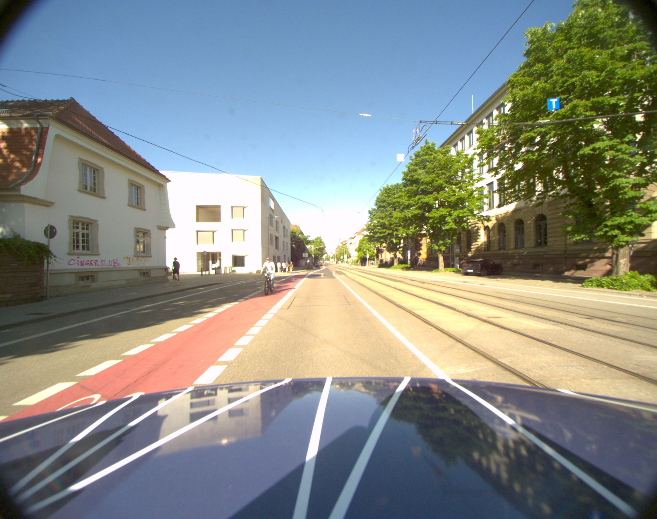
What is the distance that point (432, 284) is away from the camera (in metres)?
15.5

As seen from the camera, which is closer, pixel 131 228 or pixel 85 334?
pixel 85 334

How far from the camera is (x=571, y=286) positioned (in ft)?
42.6

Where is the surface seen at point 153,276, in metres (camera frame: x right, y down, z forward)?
(-12.81, 1.05, 16.74)

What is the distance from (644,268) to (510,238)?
10.5 m

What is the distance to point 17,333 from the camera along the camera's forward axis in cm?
624

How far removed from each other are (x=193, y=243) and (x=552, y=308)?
120ft

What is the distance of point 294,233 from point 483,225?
46.7 metres

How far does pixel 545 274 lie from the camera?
1981cm

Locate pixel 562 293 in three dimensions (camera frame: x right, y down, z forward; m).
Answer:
(11.17, 1.50, 11.10)

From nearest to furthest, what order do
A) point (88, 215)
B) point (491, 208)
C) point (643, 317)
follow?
point (643, 317)
point (88, 215)
point (491, 208)

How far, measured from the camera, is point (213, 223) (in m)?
32.4

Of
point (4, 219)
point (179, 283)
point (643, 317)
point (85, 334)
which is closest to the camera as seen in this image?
point (85, 334)

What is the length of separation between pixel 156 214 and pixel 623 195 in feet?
87.6

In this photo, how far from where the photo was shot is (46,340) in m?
5.53

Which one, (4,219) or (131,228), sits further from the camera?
(131,228)

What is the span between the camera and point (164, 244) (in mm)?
18052

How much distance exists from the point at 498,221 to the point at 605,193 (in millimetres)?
15577

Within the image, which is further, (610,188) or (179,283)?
(179,283)

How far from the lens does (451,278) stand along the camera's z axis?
2039cm

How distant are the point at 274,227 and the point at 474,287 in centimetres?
3423

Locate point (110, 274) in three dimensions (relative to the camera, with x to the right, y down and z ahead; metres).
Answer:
(-12.72, 0.74, 13.41)

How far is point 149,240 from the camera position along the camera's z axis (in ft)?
54.2
